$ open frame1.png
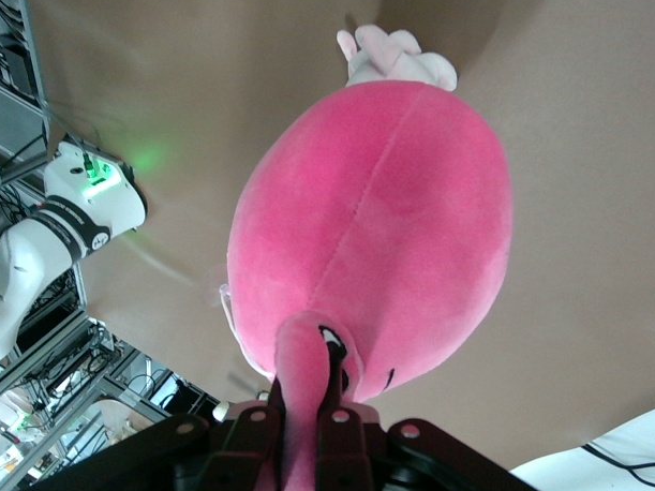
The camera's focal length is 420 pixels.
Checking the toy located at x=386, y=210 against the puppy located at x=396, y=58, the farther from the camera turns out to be the puppy.
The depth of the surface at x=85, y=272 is 124.3cm.
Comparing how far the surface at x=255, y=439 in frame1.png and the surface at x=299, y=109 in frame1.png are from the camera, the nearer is the surface at x=255, y=439 in frame1.png.
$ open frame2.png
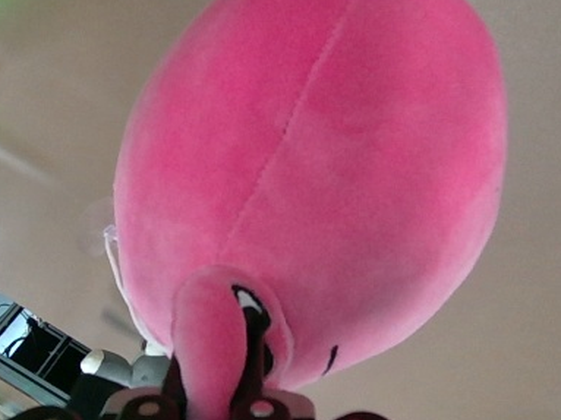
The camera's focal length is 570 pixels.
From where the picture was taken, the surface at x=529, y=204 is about 58.8cm away.
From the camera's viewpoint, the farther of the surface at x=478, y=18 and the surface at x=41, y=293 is the surface at x=41, y=293.
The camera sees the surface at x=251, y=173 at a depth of 15.8cm.
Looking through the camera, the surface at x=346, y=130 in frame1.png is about 17.6cm away.
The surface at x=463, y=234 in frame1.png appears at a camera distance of 16.6cm.
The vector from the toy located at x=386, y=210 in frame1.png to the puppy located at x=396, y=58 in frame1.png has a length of 28.6cm.
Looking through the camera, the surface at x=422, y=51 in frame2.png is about 16.9cm away.
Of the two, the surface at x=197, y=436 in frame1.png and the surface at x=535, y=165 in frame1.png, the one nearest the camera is the surface at x=197, y=436 in frame1.png.
